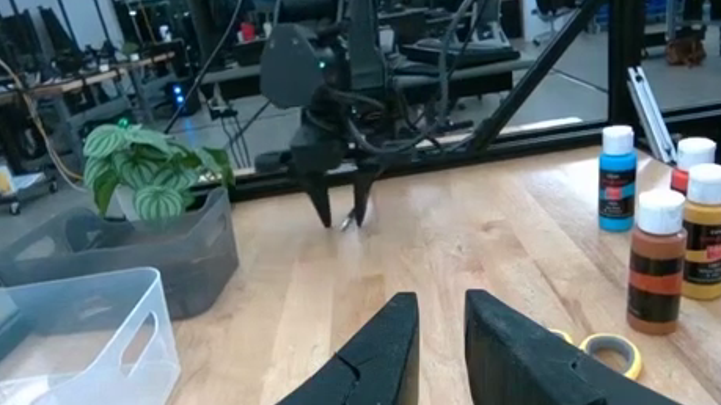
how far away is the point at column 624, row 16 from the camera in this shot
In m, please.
That's 0.663 meters.
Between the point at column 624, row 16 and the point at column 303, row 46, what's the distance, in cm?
Straight line: 46.0 centimeters.
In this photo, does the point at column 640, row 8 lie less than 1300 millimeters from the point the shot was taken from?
Yes.
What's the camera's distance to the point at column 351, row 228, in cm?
About 60.7 centimeters.
